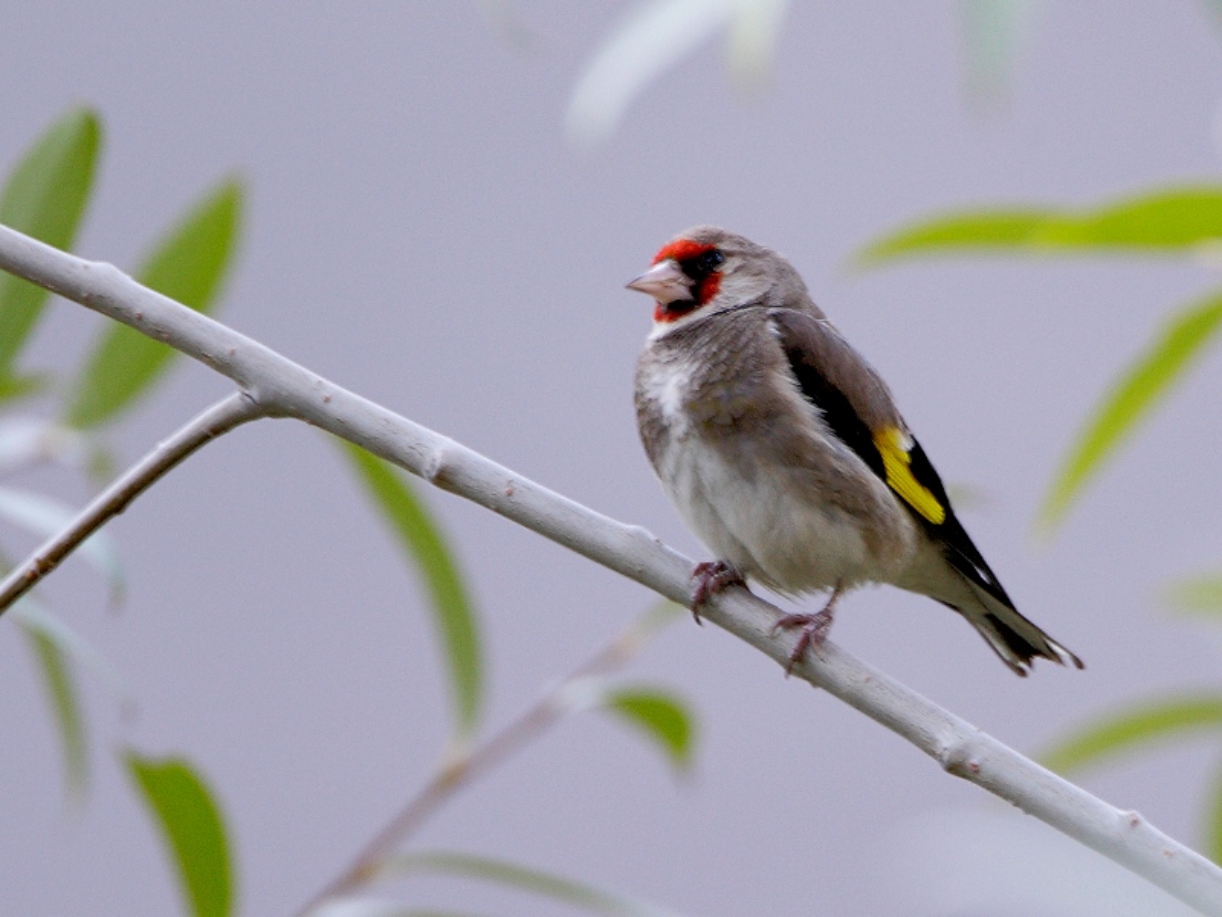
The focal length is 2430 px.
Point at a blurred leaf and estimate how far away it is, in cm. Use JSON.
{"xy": [434, 575], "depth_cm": 49.4}
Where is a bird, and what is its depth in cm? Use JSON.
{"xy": [798, 450], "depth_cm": 51.6}
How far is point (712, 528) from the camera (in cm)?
52.0
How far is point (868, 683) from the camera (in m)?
0.41
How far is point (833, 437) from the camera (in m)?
0.52
